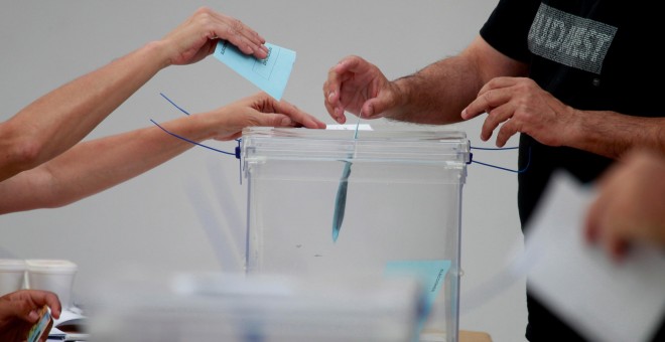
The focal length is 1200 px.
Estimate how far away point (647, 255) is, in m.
1.085
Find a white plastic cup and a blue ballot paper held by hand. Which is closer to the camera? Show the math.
White plastic cup: at (52, 278), depth ~ 197.2 cm
Blue ballot paper held by hand: at (260, 68), depth ~ 173.1 cm
Depths: 173.1 < 197.2
Answer: blue ballot paper held by hand
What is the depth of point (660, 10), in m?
1.726
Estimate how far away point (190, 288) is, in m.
1.187
